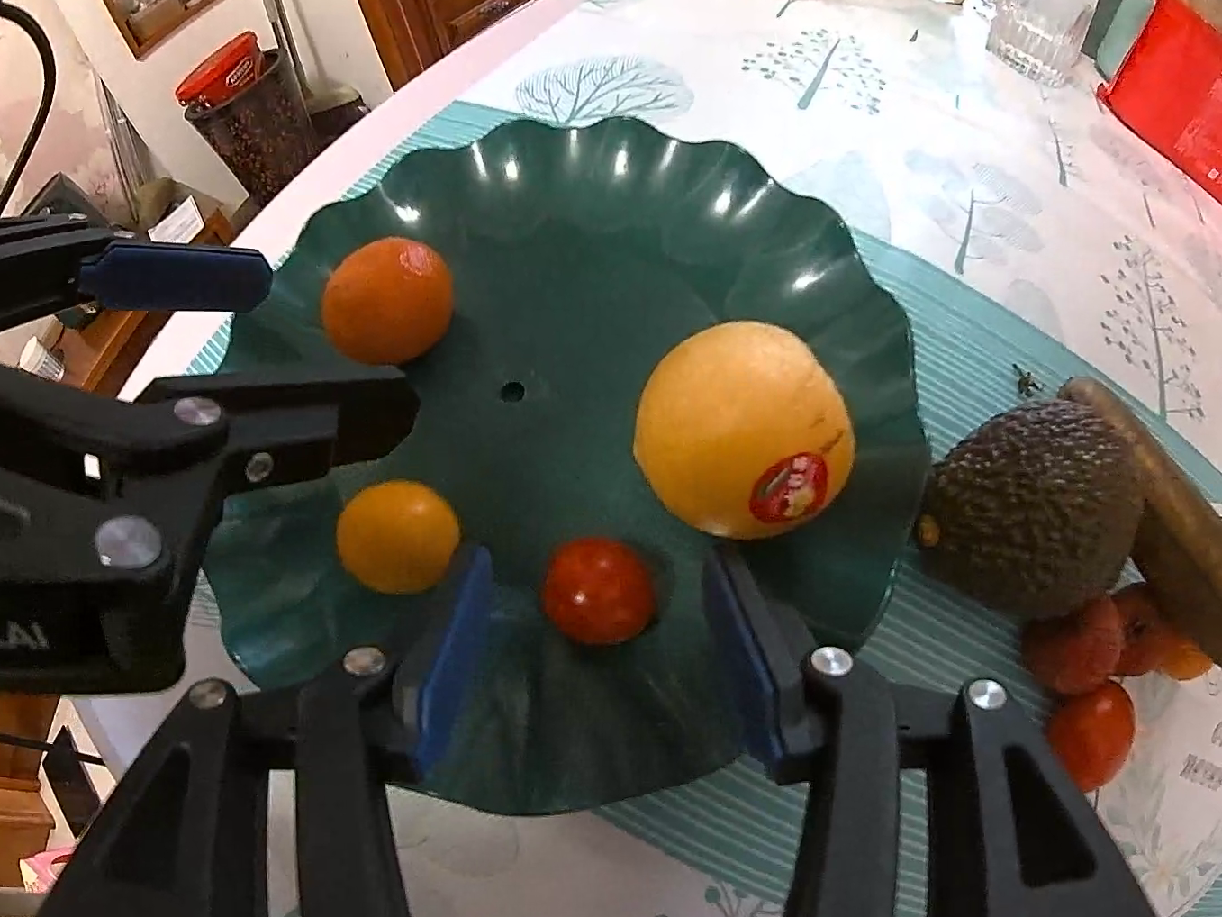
In a photo editor, should I drag the avocado right or left to bring it horizontally closer to the tangerine at pixel (386, 299)? -> left
Looking from the bottom of the picture upward, is the avocado seen later than the tangerine at pixel (386, 299)? -> no
Someone faces the lens and wants the tangerine at pixel (386, 299). Starting from the avocado, which way should they reach, their right or left? -> right
Discarding the one that sits higher in the picture, which of the tangerine at pixel (386, 299) or the avocado is kept? -> the avocado
If the camera's view of one object were obstructed by the other after lining them up, which would be doing the obstructing, the tangerine at pixel (386, 299) or the avocado? -> the avocado
